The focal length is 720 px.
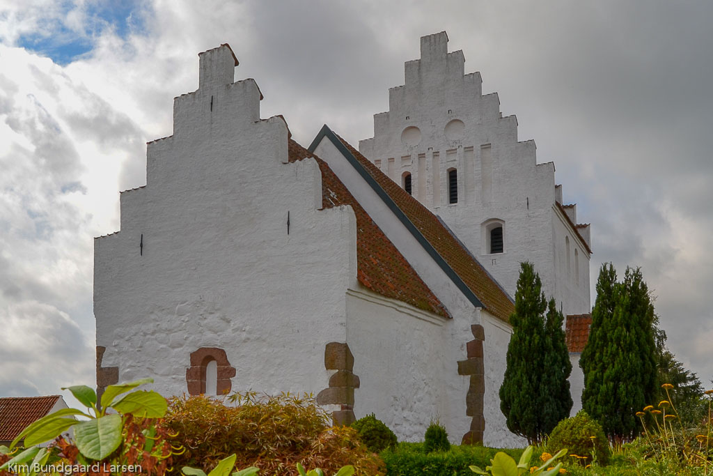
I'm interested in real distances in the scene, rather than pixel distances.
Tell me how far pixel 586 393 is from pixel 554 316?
148cm

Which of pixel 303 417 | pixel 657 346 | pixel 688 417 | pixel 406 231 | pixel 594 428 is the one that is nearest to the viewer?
pixel 303 417

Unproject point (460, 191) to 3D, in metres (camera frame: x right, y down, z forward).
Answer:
(2.81, -1.26, 19.48)

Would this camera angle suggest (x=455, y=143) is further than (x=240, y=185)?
Yes

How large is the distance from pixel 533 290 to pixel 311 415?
7.69 m

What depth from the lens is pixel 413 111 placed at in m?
20.5

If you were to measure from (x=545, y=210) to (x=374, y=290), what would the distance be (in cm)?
908

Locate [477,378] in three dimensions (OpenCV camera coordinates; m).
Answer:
(2.17, 2.52, 12.96)

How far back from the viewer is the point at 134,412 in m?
2.04

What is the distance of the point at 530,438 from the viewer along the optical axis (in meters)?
12.5

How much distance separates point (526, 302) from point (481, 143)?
7.63 meters

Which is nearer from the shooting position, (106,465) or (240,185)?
(106,465)

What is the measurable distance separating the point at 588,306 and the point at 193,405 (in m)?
19.3

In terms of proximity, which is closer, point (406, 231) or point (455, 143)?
point (406, 231)

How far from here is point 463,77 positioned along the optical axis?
20.2 metres

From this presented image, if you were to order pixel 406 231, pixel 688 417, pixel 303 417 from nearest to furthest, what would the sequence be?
pixel 303 417, pixel 406 231, pixel 688 417

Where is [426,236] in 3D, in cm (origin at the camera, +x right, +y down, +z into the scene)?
(149, -3, 1534)

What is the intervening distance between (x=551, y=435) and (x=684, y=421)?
596 centimetres

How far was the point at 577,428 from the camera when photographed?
9.53 metres

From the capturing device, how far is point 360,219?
1348cm

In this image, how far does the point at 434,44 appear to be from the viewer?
68.2ft

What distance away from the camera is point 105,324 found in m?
12.4

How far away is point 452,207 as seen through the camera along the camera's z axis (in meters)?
19.5
